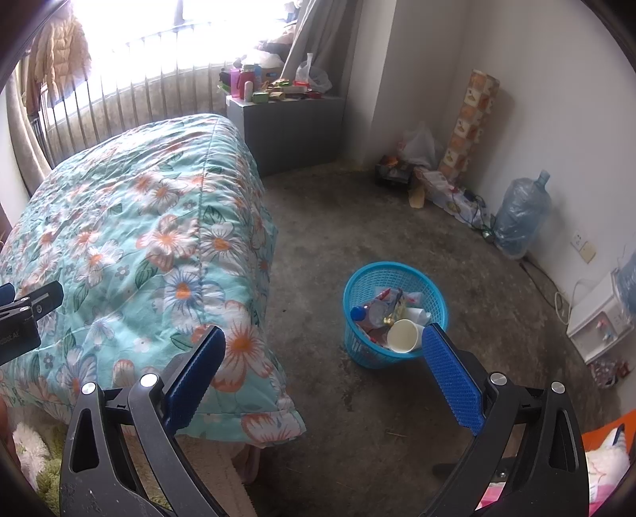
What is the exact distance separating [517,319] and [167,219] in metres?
1.179

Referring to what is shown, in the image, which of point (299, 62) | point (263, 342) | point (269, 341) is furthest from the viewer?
point (299, 62)

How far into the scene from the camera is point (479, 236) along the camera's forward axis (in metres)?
1.106

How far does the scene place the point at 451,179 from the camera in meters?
1.250

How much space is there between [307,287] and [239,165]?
0.505m

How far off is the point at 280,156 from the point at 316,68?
1.869 ft

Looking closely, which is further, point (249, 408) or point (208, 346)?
point (249, 408)

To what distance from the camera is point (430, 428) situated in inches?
20.36

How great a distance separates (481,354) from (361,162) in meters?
1.161

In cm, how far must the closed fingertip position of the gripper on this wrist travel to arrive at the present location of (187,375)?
7.8

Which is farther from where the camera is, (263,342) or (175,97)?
(175,97)

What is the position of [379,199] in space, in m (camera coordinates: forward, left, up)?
(1.171, -0.269, 0.306)

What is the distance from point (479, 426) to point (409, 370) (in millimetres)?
674

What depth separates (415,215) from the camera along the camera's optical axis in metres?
1.126

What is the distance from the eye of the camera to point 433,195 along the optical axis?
3.914 feet

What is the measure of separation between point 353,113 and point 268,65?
657 millimetres

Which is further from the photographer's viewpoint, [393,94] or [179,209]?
[393,94]

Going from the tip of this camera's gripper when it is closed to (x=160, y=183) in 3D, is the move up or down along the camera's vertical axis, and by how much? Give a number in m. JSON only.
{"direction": "up", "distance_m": 0.138}

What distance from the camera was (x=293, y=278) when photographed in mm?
807

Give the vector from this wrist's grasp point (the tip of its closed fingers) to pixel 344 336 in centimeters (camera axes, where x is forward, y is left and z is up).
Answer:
(54.0, -5.4, -17.6)

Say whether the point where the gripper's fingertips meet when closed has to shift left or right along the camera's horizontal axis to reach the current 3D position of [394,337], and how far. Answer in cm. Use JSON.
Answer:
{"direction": "right", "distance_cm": 14.8}

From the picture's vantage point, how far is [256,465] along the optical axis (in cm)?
41.0

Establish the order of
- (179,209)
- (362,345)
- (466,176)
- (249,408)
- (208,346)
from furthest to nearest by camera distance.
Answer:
(466,176)
(362,345)
(179,209)
(249,408)
(208,346)

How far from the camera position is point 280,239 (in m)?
0.918

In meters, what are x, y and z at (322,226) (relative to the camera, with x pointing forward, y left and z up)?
(0.989, 0.009, 0.142)

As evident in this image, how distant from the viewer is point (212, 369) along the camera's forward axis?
8.7 cm

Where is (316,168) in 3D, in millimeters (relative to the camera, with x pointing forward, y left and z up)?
(1306, 47, 519)
